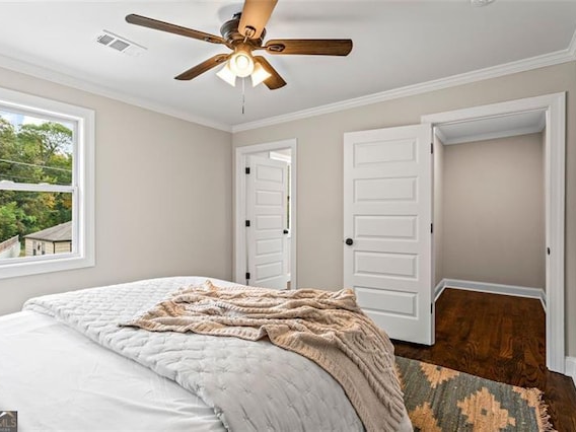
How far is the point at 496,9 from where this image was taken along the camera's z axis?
2000 mm

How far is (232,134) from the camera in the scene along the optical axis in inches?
179

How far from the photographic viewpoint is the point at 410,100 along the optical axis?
3237mm

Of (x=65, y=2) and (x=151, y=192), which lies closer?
(x=65, y=2)

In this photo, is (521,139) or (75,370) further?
(521,139)

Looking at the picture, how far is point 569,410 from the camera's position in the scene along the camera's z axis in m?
2.08

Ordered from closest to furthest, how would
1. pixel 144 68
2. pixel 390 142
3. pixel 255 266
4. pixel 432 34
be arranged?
pixel 432 34
pixel 144 68
pixel 390 142
pixel 255 266

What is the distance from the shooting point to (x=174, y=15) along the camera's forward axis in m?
2.00

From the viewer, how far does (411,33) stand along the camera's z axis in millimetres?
2242

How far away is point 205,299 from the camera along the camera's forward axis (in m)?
1.68

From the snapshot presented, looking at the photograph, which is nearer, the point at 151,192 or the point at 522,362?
the point at 522,362

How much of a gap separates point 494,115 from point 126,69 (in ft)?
10.2

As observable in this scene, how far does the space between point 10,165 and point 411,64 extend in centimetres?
330

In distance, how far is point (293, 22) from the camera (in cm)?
210

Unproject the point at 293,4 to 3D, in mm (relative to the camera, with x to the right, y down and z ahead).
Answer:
(30, -1221, 1913)

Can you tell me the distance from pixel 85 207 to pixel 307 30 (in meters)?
2.40

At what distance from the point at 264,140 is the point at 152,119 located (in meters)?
1.35

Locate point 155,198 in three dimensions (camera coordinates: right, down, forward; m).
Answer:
(-1.44, -0.19, 3.55)

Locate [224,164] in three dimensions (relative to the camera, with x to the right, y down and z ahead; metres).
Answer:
(-0.85, -0.69, 4.42)

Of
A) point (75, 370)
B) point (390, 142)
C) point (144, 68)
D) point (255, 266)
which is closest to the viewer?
point (75, 370)

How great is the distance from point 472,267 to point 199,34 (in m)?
5.34

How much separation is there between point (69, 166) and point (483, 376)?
12.5ft

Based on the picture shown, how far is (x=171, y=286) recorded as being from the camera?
2081 mm
